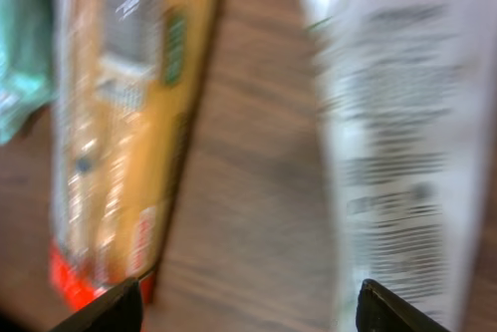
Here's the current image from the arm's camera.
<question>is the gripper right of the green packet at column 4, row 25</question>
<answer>yes</answer>
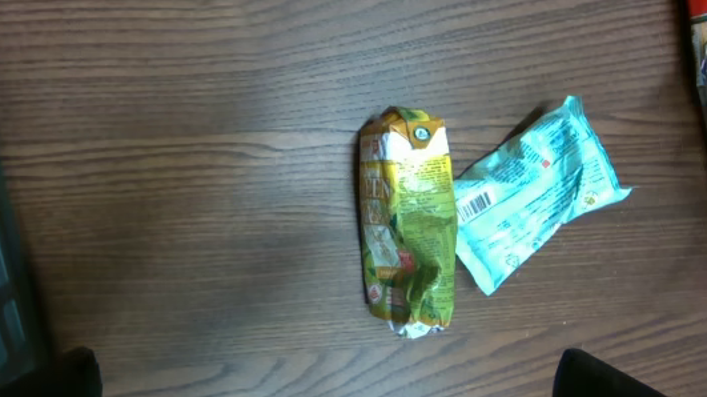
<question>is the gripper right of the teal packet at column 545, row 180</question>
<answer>no</answer>
